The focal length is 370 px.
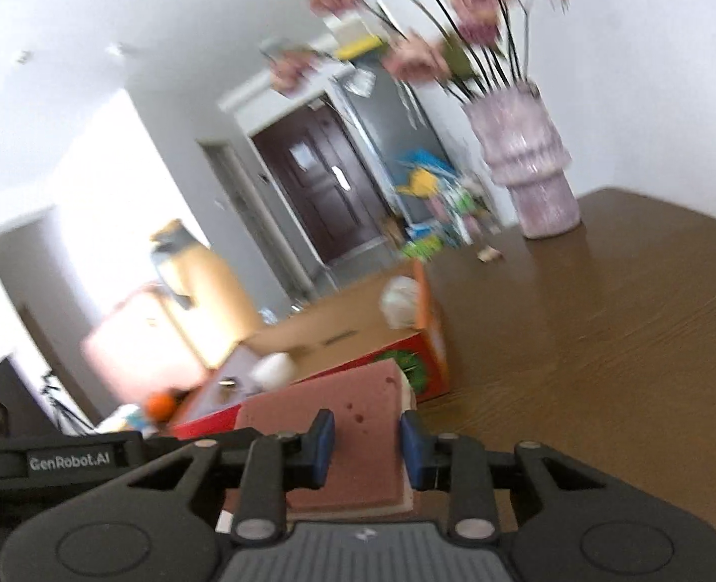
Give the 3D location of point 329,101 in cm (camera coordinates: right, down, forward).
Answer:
(-36.4, -241.9, 431.0)

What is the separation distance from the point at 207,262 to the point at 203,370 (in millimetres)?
229

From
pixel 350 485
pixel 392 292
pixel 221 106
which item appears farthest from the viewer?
pixel 221 106

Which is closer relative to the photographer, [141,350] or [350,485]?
[350,485]

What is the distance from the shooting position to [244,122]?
4454mm

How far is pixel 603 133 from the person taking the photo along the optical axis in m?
0.541

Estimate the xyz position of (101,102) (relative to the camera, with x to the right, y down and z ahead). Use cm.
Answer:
(-211.6, -164.2, 226.5)

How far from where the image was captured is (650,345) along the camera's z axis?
23.0 cm

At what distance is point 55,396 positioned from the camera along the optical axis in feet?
6.414

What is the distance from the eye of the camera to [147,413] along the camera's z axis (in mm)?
635

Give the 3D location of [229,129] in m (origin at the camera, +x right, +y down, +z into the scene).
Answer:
(-1.589, -2.046, 4.159)

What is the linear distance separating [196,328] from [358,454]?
1.803ft

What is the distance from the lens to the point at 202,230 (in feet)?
9.186

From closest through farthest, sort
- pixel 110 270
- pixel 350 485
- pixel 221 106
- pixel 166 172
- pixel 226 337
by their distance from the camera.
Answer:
1. pixel 350 485
2. pixel 226 337
3. pixel 166 172
4. pixel 110 270
5. pixel 221 106

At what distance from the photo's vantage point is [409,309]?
44.9 cm

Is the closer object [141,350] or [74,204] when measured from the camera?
[141,350]

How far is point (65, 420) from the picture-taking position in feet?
6.496

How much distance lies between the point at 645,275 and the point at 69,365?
4913 millimetres

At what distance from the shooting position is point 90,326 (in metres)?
3.177

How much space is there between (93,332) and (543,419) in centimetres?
84.2

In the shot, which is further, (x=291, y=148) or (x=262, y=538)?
(x=291, y=148)

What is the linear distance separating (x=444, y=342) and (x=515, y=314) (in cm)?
8.6

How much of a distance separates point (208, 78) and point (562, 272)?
403.1 centimetres
